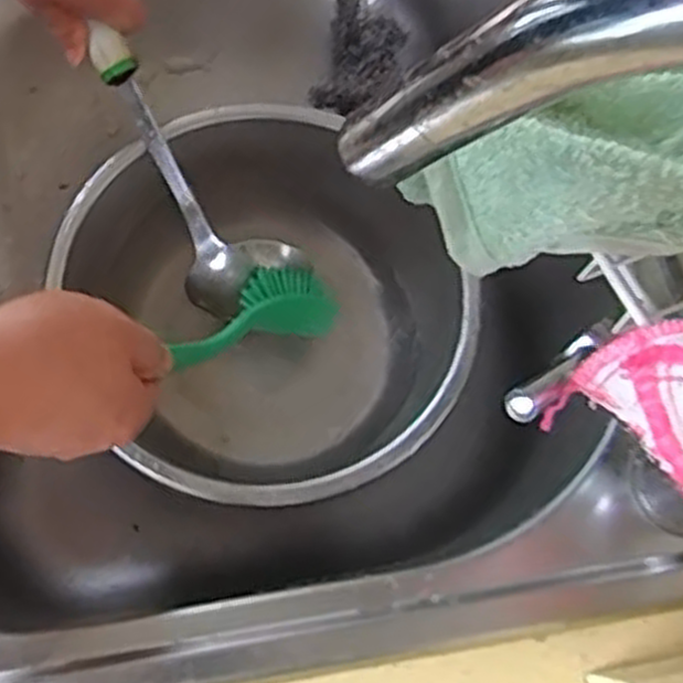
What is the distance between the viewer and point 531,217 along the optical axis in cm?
33.4

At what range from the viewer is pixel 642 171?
0.324m

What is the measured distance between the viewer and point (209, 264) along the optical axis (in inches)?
23.26

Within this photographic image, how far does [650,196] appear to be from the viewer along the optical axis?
1.066 ft

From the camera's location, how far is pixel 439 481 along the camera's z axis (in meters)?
0.626

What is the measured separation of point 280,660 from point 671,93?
0.287 m

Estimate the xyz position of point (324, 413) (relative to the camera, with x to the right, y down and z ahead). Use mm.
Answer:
(-13, 49, 619)

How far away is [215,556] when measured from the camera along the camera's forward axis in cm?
60.3

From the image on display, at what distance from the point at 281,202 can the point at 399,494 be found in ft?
0.737

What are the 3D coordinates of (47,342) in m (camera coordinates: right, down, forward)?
(-0.124, 0.001, 0.358)

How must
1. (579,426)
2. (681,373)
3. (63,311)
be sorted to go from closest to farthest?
(681,373) < (63,311) < (579,426)

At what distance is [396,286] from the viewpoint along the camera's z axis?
64.1 centimetres

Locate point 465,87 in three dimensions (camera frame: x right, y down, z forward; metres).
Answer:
(0.028, -0.057, 0.193)

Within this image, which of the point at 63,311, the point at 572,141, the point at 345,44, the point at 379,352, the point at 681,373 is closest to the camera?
the point at 681,373

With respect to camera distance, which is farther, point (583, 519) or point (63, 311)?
point (583, 519)

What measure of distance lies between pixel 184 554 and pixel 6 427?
0.884 feet

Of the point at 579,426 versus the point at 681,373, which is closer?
the point at 681,373

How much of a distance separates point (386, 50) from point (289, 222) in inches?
6.67

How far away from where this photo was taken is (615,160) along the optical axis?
0.323m

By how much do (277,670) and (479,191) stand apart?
0.224m

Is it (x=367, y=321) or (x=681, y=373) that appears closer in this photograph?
(x=681, y=373)

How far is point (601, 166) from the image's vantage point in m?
0.323

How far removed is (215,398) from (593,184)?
0.363 m
